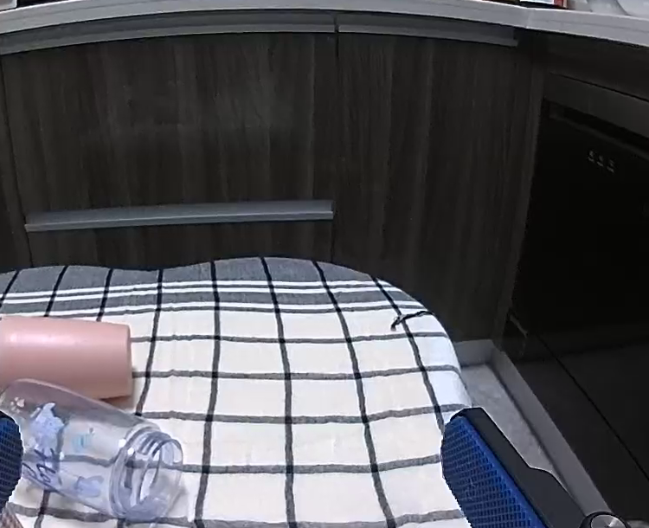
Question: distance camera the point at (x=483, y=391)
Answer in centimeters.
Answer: Around 115.3 cm.

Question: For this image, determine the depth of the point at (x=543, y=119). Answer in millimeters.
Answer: The depth is 931 mm.

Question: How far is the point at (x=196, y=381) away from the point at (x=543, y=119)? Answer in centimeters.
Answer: About 81.6 cm, straight-line.

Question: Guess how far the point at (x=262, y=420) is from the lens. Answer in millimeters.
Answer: It's 395 mm away.

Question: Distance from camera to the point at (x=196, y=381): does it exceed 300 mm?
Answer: Yes

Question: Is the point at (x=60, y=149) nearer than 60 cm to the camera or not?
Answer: No

